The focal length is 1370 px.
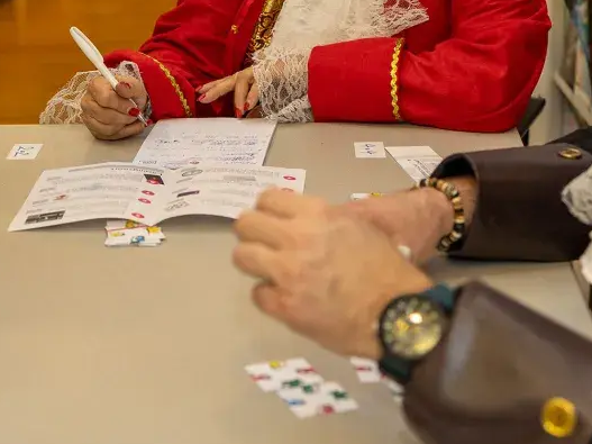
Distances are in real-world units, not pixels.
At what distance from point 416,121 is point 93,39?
415cm

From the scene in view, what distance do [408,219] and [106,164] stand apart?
0.62 metres

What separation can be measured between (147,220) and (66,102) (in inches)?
27.6

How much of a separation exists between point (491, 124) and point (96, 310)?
99cm

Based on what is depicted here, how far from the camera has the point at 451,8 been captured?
2.55m

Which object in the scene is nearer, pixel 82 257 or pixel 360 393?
pixel 360 393

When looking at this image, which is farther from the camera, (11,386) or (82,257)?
(82,257)

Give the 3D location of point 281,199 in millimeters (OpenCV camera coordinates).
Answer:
(-14, -21, 1283)

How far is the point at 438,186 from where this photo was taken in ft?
5.75

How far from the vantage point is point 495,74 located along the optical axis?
2339 mm

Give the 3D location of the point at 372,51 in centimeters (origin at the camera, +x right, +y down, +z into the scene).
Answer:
(13, -29, 237)

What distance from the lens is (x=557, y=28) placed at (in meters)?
3.96

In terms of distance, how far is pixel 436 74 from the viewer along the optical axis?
236 centimetres

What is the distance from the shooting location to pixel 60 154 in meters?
2.21

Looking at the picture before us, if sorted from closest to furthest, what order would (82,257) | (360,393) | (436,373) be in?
1. (436,373)
2. (360,393)
3. (82,257)

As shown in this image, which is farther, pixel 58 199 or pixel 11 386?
pixel 58 199

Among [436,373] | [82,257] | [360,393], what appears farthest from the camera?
[82,257]

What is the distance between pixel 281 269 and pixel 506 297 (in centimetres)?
20

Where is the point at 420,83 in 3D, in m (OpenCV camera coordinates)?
(0.21, -0.24, 2.35)

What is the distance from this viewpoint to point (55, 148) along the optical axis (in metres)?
2.24

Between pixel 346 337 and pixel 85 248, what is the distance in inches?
26.0

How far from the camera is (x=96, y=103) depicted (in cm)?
223

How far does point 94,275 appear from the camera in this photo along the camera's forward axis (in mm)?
1703
